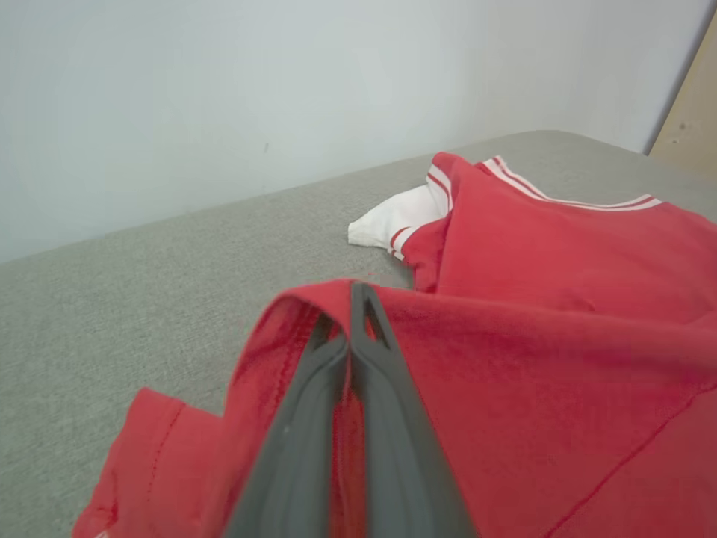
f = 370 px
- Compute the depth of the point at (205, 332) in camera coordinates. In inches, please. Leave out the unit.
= 7.9
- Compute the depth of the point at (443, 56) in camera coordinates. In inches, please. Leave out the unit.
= 23.1
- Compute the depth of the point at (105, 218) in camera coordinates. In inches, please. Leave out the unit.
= 16.7
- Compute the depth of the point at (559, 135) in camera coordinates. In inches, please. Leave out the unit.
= 24.5
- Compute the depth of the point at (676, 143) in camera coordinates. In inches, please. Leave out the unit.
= 45.0
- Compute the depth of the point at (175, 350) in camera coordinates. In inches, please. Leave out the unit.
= 7.4
